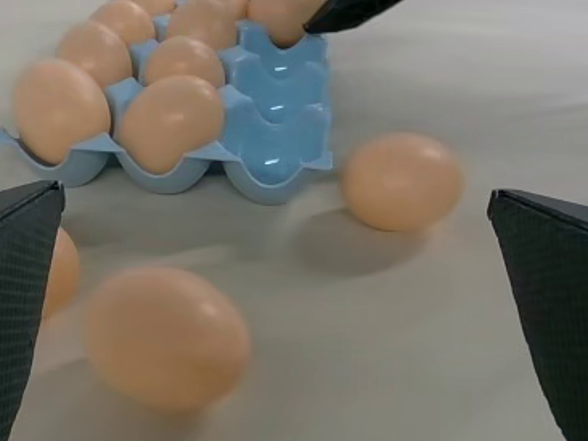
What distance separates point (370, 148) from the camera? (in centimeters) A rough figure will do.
about 25 cm

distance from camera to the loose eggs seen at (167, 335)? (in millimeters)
about 164 mm

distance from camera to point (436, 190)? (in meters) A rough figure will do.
about 0.25 m

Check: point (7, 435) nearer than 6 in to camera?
yes

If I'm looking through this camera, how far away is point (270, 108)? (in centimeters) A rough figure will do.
about 31 cm

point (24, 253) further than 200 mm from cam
no

